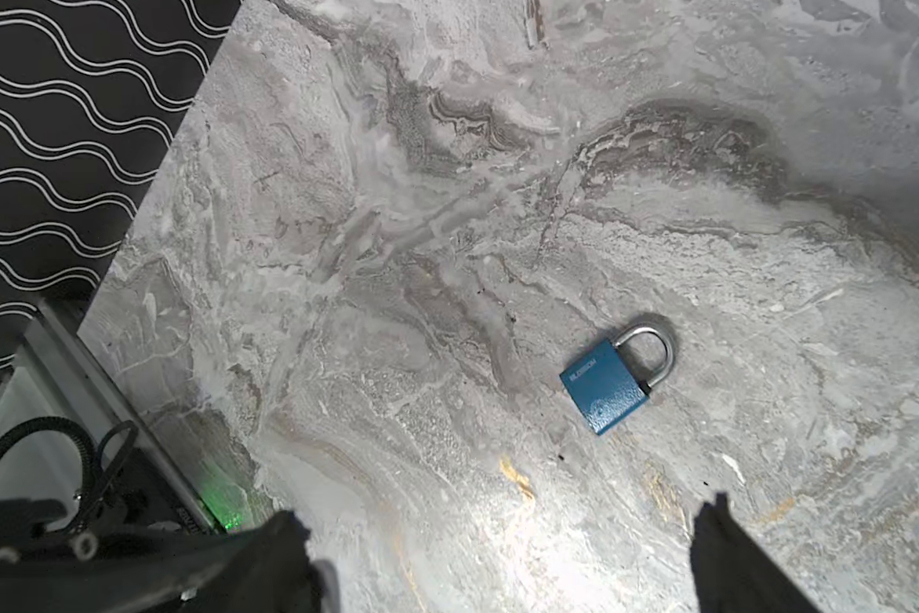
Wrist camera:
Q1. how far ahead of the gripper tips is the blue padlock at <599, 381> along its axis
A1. roughly 16.1 centimeters

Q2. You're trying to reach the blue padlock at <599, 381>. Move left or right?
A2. right

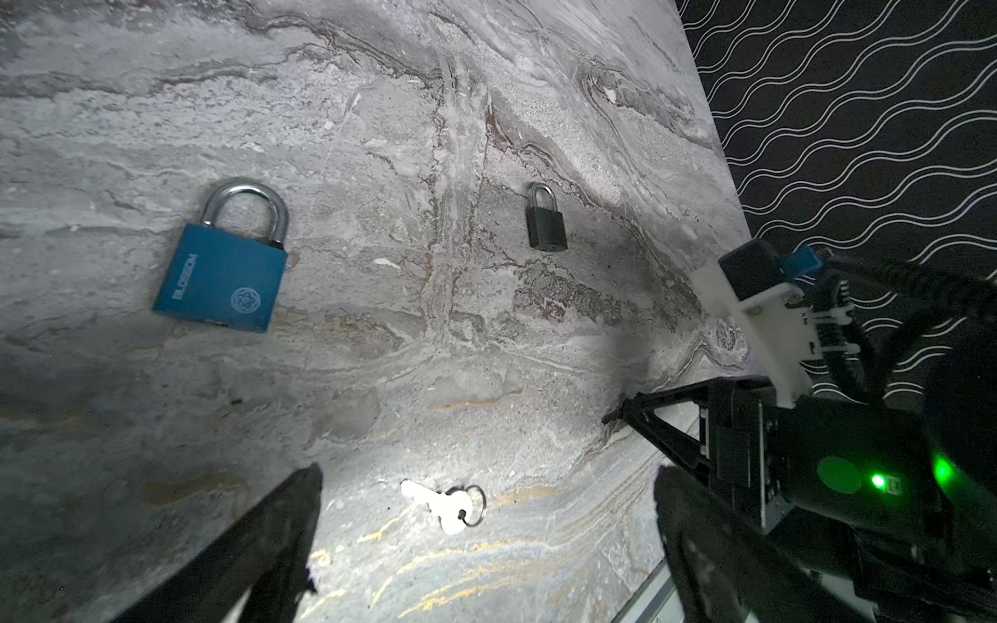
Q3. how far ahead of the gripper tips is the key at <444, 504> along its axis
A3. roughly 5.6 centimeters

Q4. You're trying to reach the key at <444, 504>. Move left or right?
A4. left

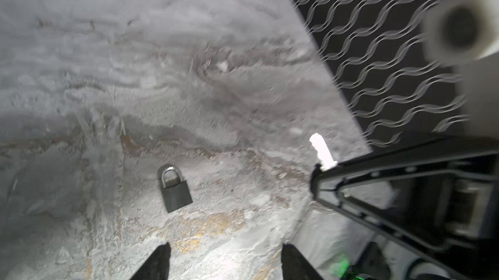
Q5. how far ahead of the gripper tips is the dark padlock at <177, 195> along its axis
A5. roughly 12.4 centimeters

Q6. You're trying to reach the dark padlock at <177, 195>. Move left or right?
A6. left

